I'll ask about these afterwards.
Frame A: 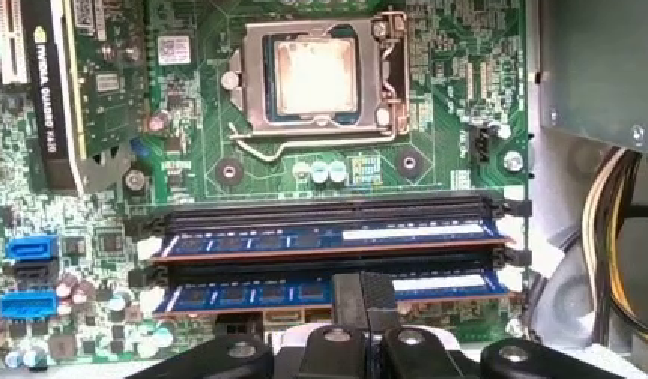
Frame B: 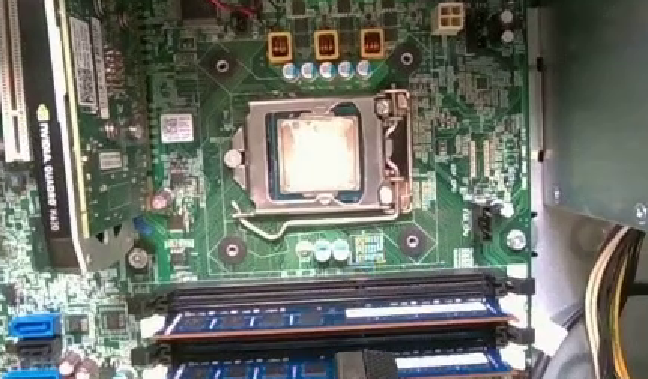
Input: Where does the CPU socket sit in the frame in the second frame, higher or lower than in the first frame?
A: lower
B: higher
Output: A
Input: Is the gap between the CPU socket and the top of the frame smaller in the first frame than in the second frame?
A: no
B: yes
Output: B
